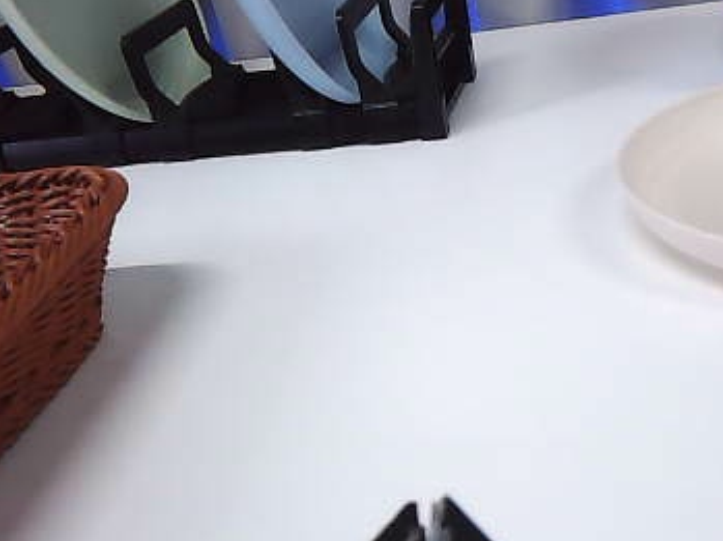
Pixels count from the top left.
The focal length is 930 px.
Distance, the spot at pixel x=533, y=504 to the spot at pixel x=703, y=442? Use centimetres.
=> 5.9
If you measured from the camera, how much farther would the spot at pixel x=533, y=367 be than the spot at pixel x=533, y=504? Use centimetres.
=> 6.4
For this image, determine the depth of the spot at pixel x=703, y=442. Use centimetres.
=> 28.7
